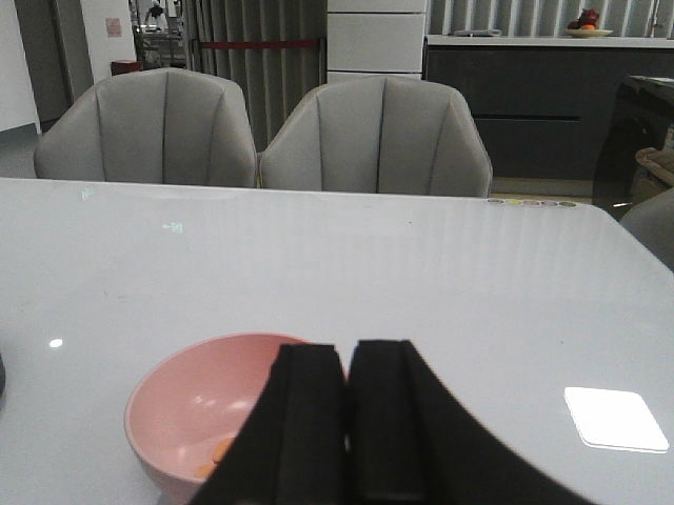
**Question:** What is the distance between the camera and the spot at pixel column 131, row 231 in m?
**Answer:** 0.723

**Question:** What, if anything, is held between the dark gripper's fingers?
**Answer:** Nothing visible

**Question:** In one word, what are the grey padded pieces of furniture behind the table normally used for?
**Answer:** Sitting

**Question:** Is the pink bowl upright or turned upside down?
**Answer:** The pink bowl is upright.

